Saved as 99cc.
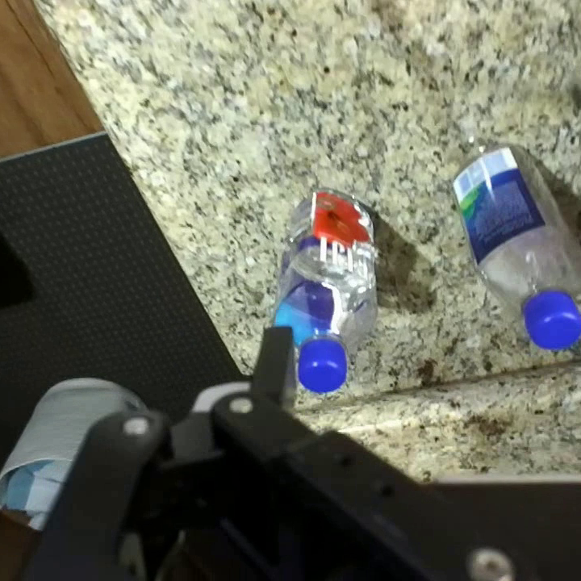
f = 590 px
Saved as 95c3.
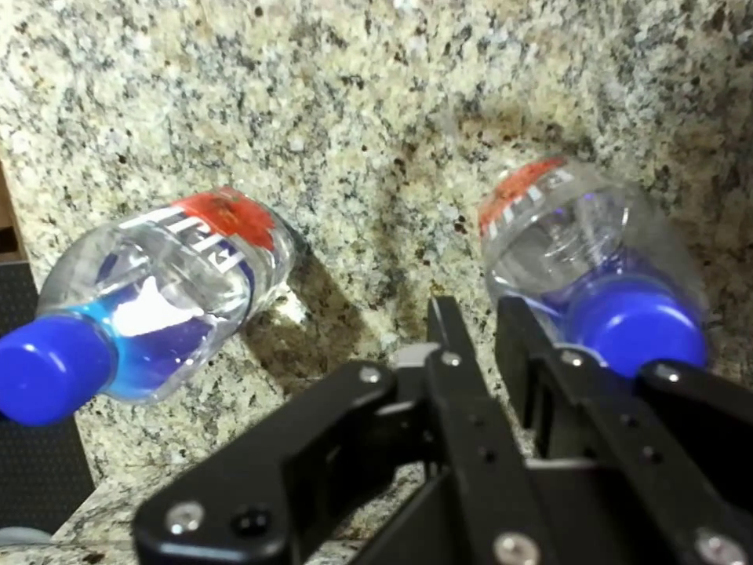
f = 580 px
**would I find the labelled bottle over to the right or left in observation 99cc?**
right

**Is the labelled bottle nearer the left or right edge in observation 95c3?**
left

